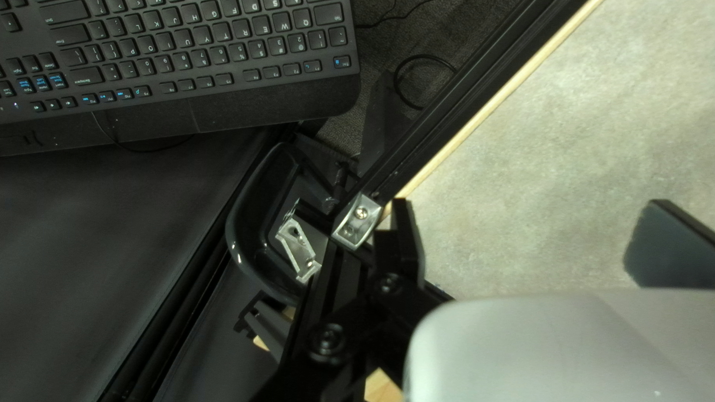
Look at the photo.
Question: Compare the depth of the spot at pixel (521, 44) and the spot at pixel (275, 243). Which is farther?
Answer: The spot at pixel (275, 243).

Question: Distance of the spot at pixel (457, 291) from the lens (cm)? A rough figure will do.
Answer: Around 30 cm.

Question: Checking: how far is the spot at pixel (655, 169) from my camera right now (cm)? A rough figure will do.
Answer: Around 23 cm.

